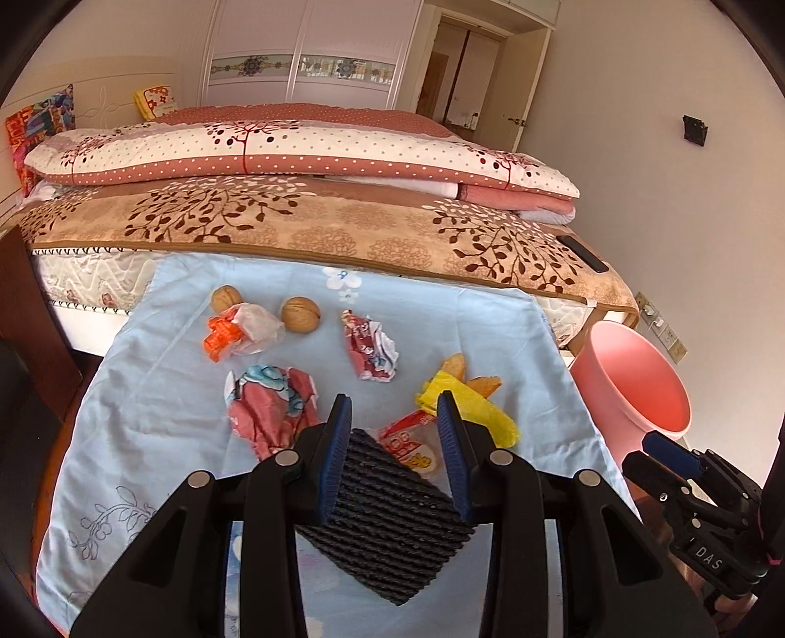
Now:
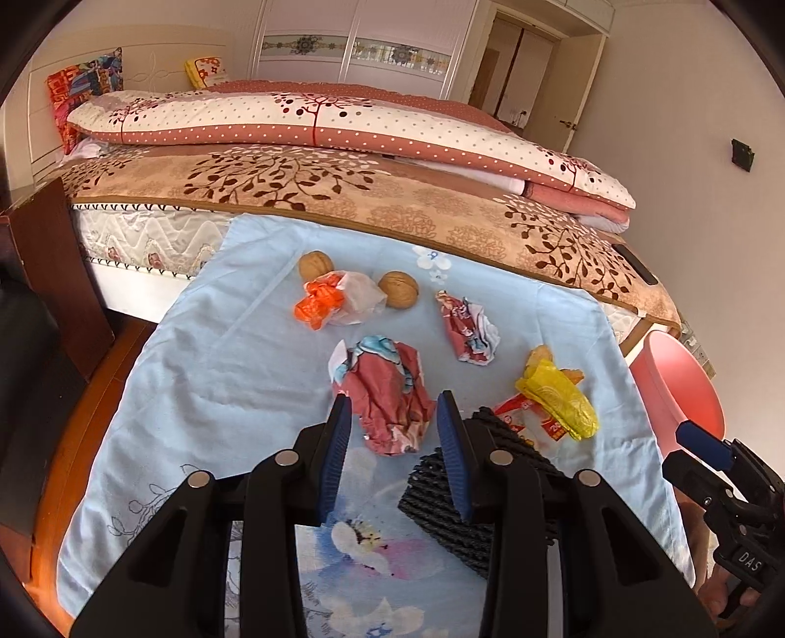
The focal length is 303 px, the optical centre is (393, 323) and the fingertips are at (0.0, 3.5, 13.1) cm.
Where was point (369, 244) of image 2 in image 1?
[282, 271]
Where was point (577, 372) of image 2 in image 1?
[494, 379]
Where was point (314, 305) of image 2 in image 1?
[217, 339]
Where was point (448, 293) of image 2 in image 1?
[352, 312]
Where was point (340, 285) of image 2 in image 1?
[235, 319]
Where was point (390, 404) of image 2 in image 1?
[271, 428]
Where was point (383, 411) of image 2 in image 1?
[266, 435]
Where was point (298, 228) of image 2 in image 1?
[215, 264]
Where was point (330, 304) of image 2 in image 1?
[228, 337]
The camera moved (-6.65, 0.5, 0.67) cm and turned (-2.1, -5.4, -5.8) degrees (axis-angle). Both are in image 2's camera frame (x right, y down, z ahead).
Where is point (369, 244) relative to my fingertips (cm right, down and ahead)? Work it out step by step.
In image 1: (282, 271)
Lens distortion: too large to triangulate
Depth ≈ 34.0 cm
Right of the camera ≈ -2.8 cm
Down from the camera ≈ -9.2 cm
Offset = (right, down, depth) - fingertips = (-2.8, -9.2, 34.0) - (0.0, 3.5, 13.1) = (-2.8, -12.7, 20.9) cm
Is that point where the fingertips would close? no
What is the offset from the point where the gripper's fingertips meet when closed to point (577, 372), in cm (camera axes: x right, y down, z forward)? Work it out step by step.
In image 1: (494, 379)
Lens distortion: too large to triangulate
Depth ≈ 25.7 cm
Right of the camera ≈ 18.2 cm
Down from the camera ≈ 4.8 cm
Offset = (right, down, depth) - fingertips = (18.2, 4.8, 25.7) - (0.0, 3.5, 13.1) = (18.2, 1.3, 12.6) cm
Is that point where the fingertips would close? no
